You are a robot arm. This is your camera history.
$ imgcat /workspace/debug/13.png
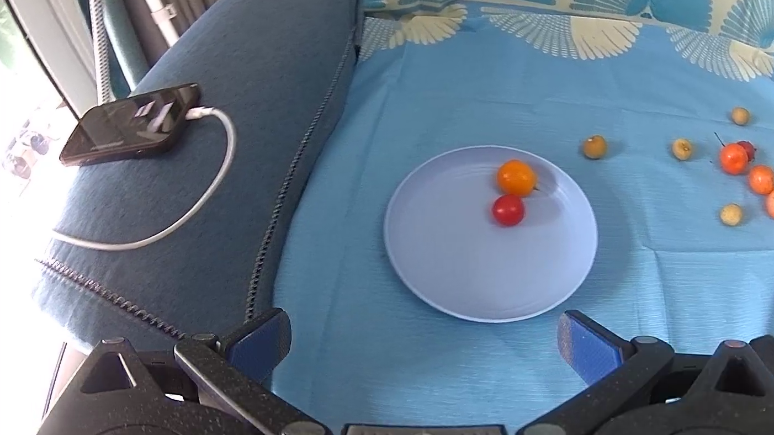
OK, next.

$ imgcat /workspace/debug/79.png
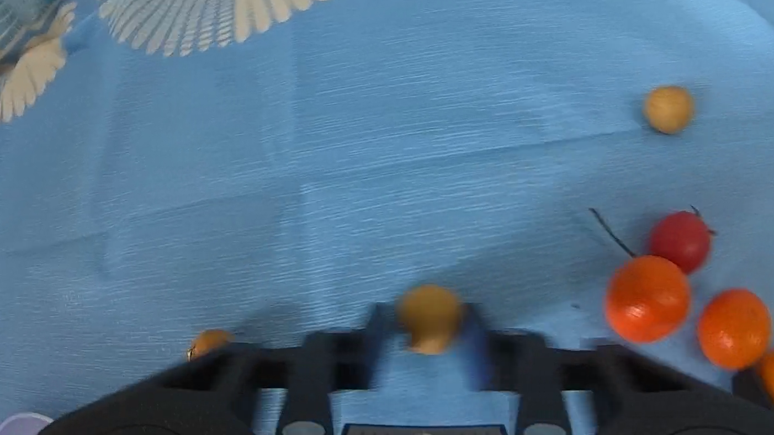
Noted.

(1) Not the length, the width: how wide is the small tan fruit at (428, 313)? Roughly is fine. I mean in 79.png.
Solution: 2 cm
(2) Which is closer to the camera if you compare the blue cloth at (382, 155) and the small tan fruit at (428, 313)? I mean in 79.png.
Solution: the small tan fruit
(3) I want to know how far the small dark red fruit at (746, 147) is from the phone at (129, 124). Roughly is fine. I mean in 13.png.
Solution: 66 cm
